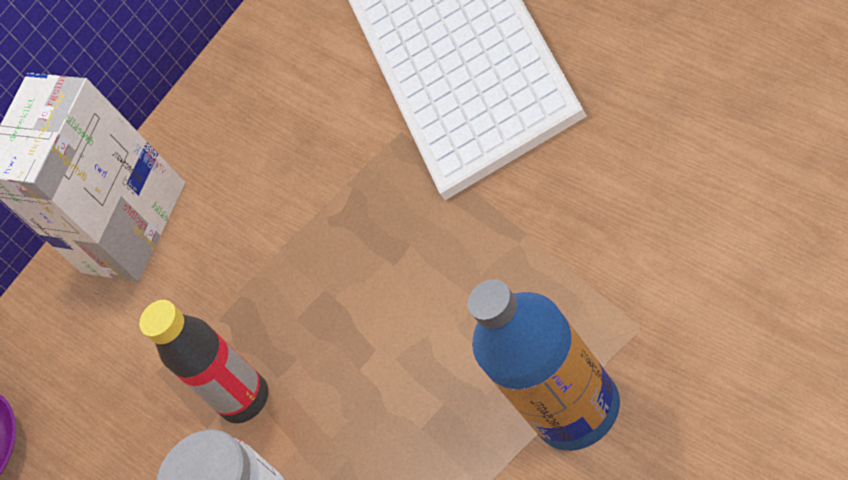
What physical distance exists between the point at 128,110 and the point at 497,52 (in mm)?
546

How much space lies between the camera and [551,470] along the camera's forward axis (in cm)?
142.6

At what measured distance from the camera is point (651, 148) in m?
1.54

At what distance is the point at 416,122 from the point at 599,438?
34.2cm

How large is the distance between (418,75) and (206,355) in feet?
1.04

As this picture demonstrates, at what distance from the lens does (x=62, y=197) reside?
62.94 inches

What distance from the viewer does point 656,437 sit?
1404 mm

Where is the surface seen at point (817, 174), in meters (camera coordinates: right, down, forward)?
(0.286, -0.048, 1.461)

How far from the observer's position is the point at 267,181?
5.537 ft

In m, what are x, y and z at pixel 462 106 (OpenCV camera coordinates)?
(0.031, -0.107, 1.620)

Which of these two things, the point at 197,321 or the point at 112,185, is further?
the point at 112,185

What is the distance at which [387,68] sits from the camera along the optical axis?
1.68 m

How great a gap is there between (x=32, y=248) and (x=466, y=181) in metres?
0.61

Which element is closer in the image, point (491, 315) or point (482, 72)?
point (491, 315)

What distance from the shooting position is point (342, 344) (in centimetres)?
156.4

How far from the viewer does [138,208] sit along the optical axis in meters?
1.68

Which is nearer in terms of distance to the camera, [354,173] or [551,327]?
[551,327]
